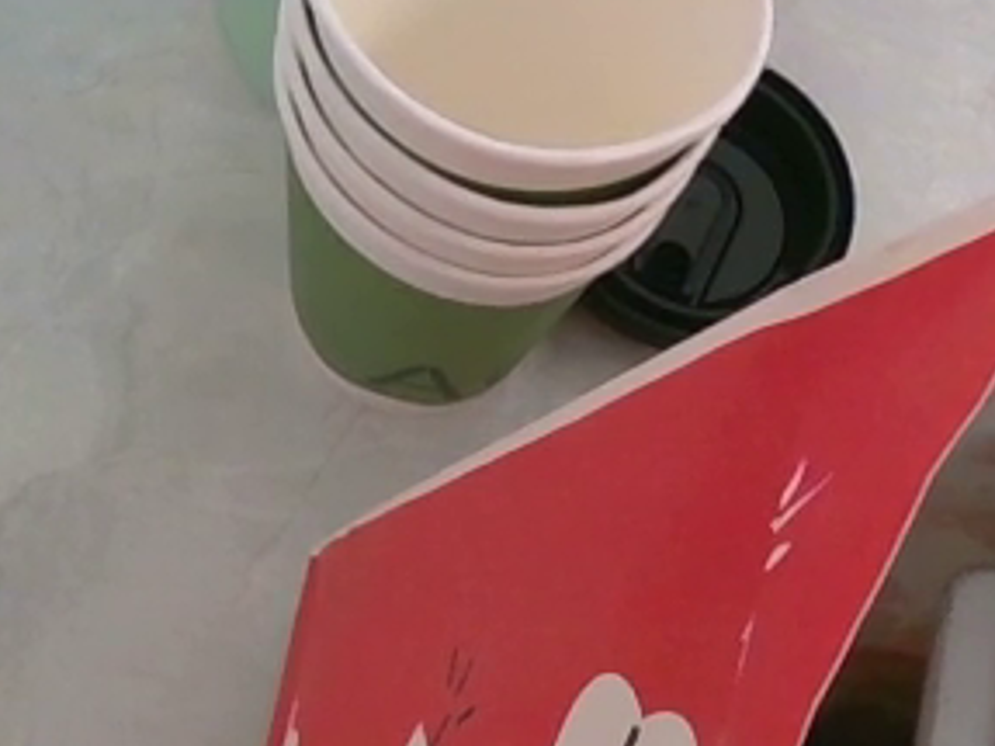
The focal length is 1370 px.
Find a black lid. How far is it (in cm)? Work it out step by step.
Location: (760, 216)
Opposite edges: (655, 344), (831, 129)
Size in the image = √((831 - 655)² + (344 - 129)²) = 278 px
Actual size ≈ 8.4 cm
Depth = focal length · actual size / size in the image = 1370 · 8.4 / 278 = 41.4 cm
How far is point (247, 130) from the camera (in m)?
0.39
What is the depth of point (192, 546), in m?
0.34
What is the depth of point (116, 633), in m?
0.33
